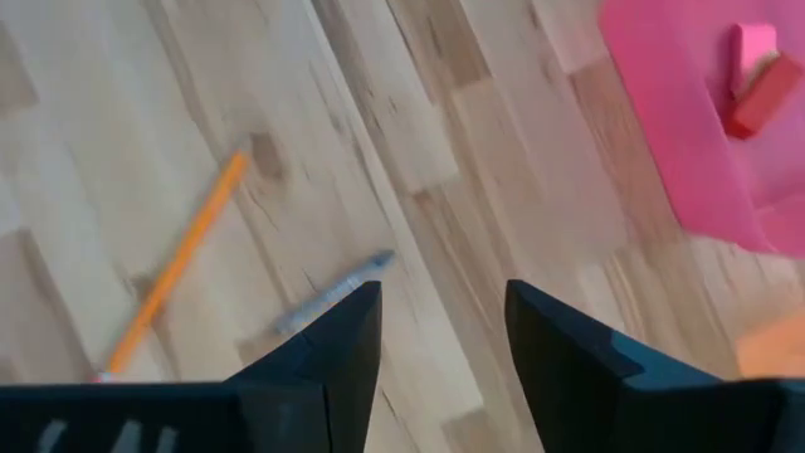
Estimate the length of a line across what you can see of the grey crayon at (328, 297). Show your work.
True size ≈ 8.9 cm
Endpoints: (278, 331), (394, 253)
Size in the image = √((394 - 278)² + (331 - 253)²) = 140 px
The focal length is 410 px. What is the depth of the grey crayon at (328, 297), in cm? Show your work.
Distance from the camera = focal length × true size / size in the image = 410 × 8.9 / 140 = 26.1 cm
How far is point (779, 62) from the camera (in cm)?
25.1
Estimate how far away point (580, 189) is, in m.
0.264
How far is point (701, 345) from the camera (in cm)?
26.8
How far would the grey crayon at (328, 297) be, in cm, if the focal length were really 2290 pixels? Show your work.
Distance from the camera = focal length × true size / size in the image = 2290 × 8.9 / 140 = 145.6 cm
